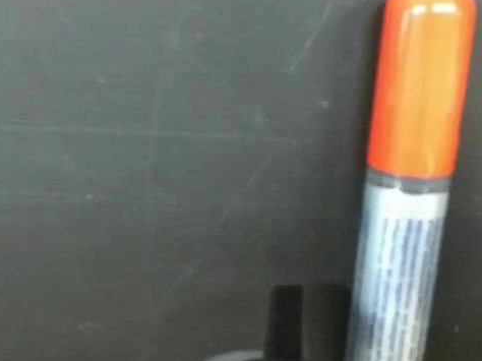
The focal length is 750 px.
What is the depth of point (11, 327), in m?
0.18
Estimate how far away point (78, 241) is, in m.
0.17
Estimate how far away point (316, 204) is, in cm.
17.0
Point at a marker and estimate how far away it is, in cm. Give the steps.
Location: (428, 31)
Edge pixels: (362, 214), (443, 225)
Size in the image = √((443 − 362)² + (225 − 214)²) = 82 px
True size ≈ 1.7 cm
Distance from the camera = focal length × true size ÷ size in the image = 750 × 1.7 ÷ 82 = 15.5 cm
